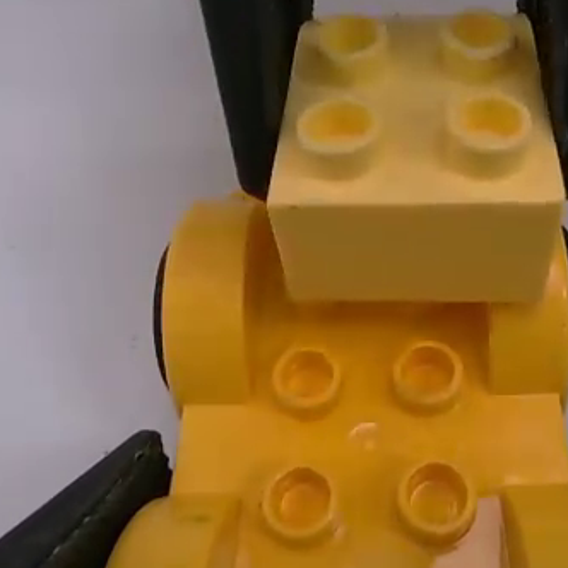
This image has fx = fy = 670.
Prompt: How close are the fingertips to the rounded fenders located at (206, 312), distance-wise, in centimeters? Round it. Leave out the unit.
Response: 3

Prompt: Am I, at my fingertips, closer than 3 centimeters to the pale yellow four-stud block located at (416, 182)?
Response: No.

